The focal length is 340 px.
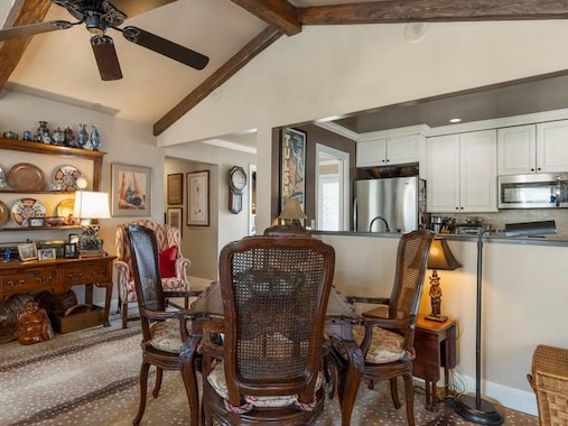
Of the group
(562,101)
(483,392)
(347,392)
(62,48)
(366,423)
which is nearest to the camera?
(347,392)

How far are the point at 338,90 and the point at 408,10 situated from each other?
804 mm

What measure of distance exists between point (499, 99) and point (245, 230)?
419 cm

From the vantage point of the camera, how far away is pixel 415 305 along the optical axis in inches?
79.9

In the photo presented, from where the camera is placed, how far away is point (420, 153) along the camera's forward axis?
476 centimetres

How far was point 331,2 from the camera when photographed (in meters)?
2.99

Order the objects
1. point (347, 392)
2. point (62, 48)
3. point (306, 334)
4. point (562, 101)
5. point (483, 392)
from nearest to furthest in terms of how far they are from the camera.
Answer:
point (306, 334) < point (347, 392) < point (483, 392) < point (62, 48) < point (562, 101)

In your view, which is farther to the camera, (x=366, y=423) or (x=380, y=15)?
(x=380, y=15)

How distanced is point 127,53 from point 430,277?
3506mm

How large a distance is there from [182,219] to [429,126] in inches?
171

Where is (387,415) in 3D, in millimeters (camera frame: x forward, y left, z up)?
(2278, -654, -1299)

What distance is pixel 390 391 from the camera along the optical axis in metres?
2.60

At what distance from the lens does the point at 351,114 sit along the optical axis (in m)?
3.16

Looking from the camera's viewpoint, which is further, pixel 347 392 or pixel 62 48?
pixel 62 48

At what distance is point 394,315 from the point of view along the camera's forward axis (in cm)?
224

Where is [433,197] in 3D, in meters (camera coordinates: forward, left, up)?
(4.86, -2.02, 0.21)

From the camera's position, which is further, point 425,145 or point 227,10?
point 425,145

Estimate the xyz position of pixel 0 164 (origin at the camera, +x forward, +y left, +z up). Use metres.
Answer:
(3.39, 3.00, 0.52)

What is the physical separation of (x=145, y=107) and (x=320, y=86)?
8.02 feet

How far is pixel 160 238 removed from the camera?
4301mm

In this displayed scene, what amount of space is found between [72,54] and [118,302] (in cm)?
302

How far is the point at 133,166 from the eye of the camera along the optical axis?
4621mm

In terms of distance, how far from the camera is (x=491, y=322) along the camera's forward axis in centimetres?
257
